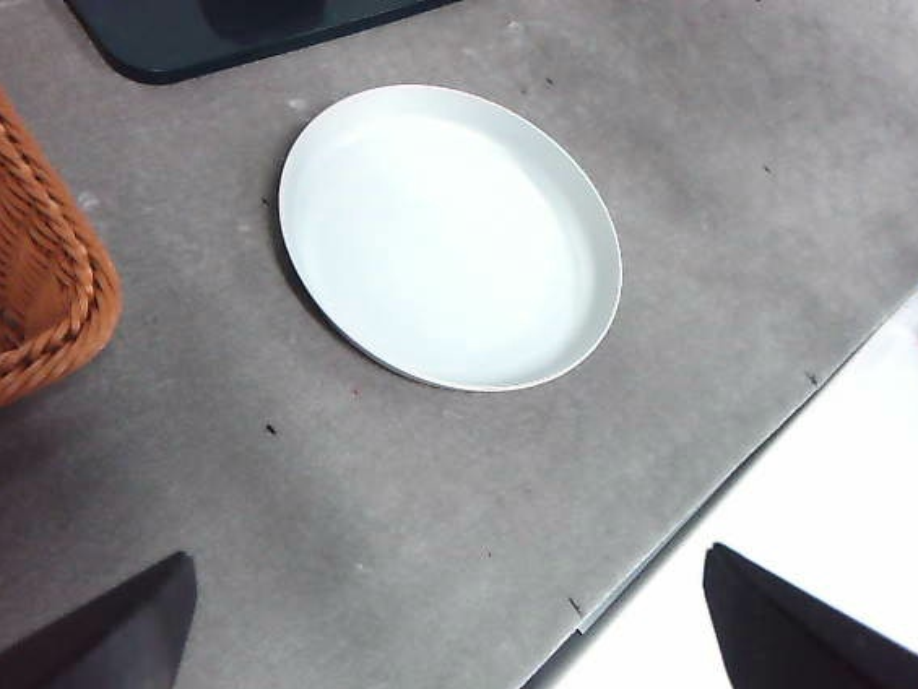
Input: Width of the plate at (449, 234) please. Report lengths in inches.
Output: The span of the plate at (449, 234) from edge to edge is 7.4 inches.
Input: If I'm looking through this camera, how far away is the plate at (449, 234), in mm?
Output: The plate at (449, 234) is at a depth of 398 millimeters.
